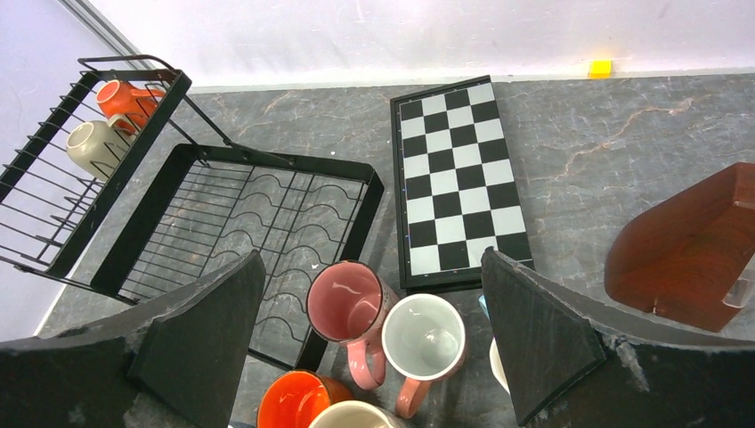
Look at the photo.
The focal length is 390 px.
(1) fingertips to the left of the pink cup at (353,299)? Format: JSON
Solution: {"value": false}
(2) Toward which side of the photo does the checkerboard at (462,209) have to be moved to sit in line with the gripper? Format: JSON
Solution: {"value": "left"}
(3) If the orange cup at (303,392) had to go to where the pink cup at (353,299) is, what would the move be in the camera's left/right, up/down and forward/back directions? Report lengths in centimetres. Positive means right and up and forward. Format: JSON
Solution: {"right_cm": 5.5, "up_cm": 10.0, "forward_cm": 3.0}
(4) To get the checkerboard at (462,209) to the orange cup at (303,392), which way does it have to go in the frame: down or up? Format: JSON
Solution: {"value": "down"}
